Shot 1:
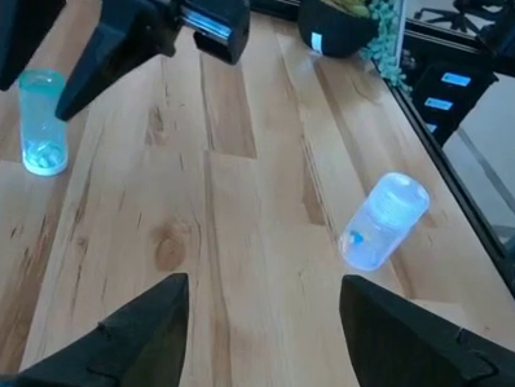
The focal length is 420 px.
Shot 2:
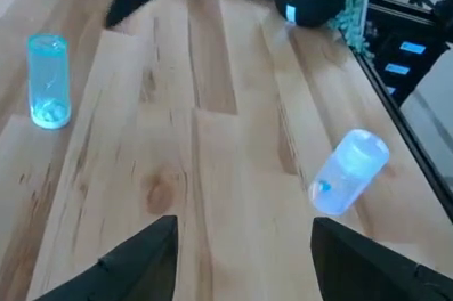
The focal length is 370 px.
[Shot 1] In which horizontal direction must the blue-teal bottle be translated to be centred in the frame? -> Left
